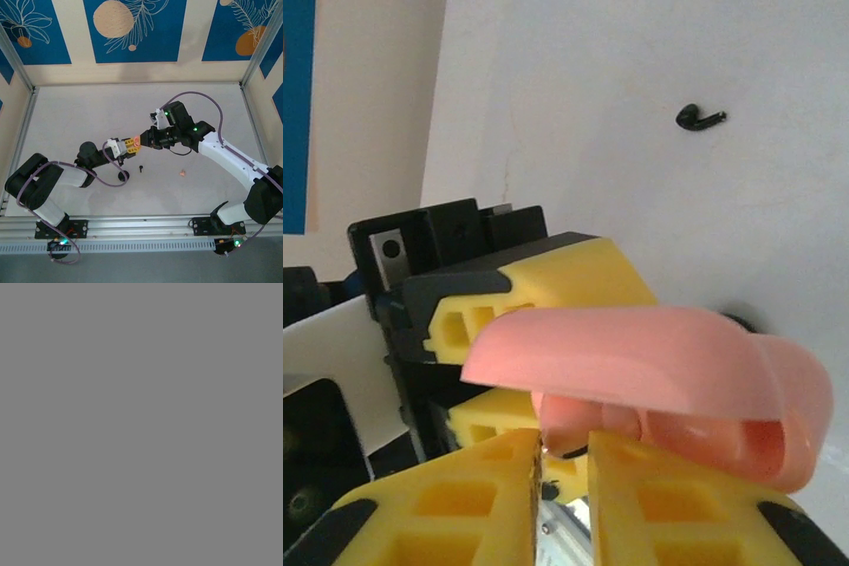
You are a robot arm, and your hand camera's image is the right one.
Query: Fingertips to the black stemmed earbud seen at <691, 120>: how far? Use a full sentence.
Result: The distance separating the black stemmed earbud seen at <691, 120> from the fingertips is 263 mm.
